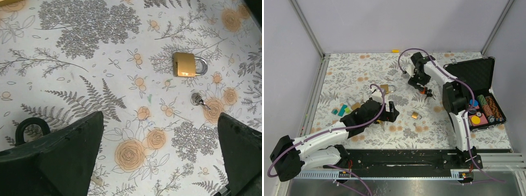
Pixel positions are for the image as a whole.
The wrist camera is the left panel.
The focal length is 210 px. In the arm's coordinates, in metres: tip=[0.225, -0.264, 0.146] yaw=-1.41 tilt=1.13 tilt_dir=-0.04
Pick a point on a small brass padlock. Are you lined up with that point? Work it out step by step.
Small brass padlock: at (184, 64)
Spot straight below the gripper: (120, 125)
Error right in the picture ≈ 0.089 m
Error up in the picture ≈ 0.091 m
Picture right, in the arm's axes = (cos(yaw), sin(yaw)) = (cos(-1.41), sin(-1.41)) = (0.160, -0.987)
Picture up, in the arm's axes = (-sin(yaw), cos(yaw)) = (0.987, 0.160)
Move = error right · picture right + error up · picture up = 0.089 · (0.160, -0.987) + 0.091 · (0.987, 0.160) = (0.104, -0.073) m
Goal = tip + move = (0.225, -0.264) + (0.104, -0.073) = (0.329, -0.337) m
Length of the move = √(0.104² + (-0.073)²) = 0.127 m
Lined up (within 0.02 m)? 0.127 ≥ 0.02, so no
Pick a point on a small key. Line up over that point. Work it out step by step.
Small key: at (198, 101)
Spot straight below the gripper: (120, 125)
Error right in the picture ≈ 0.118 m
Error up in the picture ≈ 0.040 m
Picture right, in the arm's axes = (cos(yaw), sin(yaw)) = (cos(-1.41), sin(-1.41)) = (0.160, -0.987)
Picture up, in the arm's axes = (-sin(yaw), cos(yaw)) = (0.987, 0.160)
Move = error right · picture right + error up · picture up = 0.118 · (0.160, -0.987) + 0.040 · (0.987, 0.160) = (0.058, -0.110) m
Goal = tip + move = (0.225, -0.264) + (0.058, -0.110) = (0.283, -0.374) m
Length of the move = √(0.058² + (-0.110)²) = 0.124 m
Lined up before the move (within 0.02 m)? 0.124 ≥ 0.02, so no
